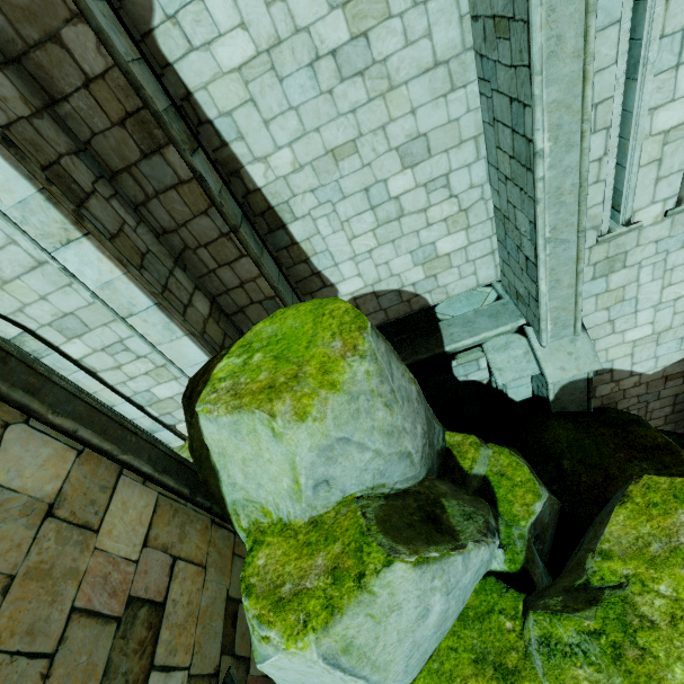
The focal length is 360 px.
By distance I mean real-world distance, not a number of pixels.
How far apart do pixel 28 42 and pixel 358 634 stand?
610 centimetres

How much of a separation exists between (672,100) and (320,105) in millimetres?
4077

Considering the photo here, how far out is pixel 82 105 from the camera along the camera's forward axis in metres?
3.92

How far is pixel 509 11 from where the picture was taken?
335cm

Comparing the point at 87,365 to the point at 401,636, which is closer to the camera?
the point at 401,636

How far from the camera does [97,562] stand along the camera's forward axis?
2.57 meters

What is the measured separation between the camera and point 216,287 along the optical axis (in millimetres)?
5592

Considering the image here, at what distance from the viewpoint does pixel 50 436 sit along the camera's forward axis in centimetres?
258

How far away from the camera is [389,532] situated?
3.00 m

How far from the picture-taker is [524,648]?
3244 mm

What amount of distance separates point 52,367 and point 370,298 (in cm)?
523

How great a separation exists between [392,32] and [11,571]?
6.02 metres

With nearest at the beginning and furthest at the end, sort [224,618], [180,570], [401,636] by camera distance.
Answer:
[401,636], [180,570], [224,618]

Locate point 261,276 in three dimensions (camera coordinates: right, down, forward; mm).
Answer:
(-1228, -994, 5537)

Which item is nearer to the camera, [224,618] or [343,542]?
[343,542]

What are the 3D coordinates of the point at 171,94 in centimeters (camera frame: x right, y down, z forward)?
(-210, -306, 450)

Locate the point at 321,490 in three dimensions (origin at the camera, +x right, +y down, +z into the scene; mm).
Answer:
(-178, 1303, 3131)

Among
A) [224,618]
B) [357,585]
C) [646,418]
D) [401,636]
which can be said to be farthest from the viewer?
[646,418]

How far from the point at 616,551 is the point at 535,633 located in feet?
3.35

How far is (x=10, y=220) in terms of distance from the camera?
3661 millimetres

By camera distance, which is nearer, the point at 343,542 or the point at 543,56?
the point at 343,542

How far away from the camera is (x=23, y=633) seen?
6.73ft

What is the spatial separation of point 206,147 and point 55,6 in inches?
70.7
